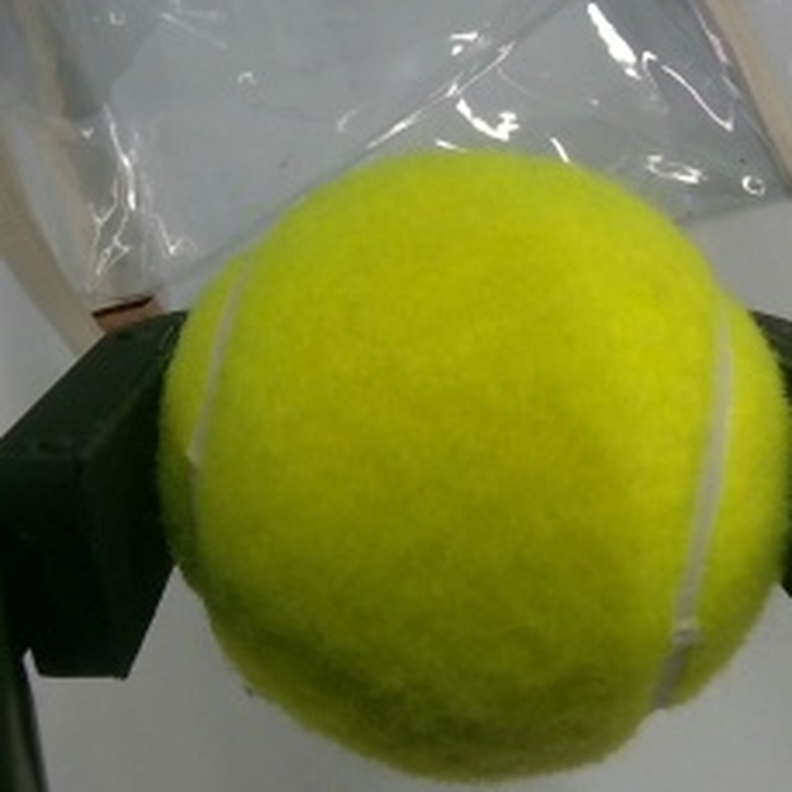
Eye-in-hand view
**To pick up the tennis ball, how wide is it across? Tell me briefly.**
roughly 62 mm

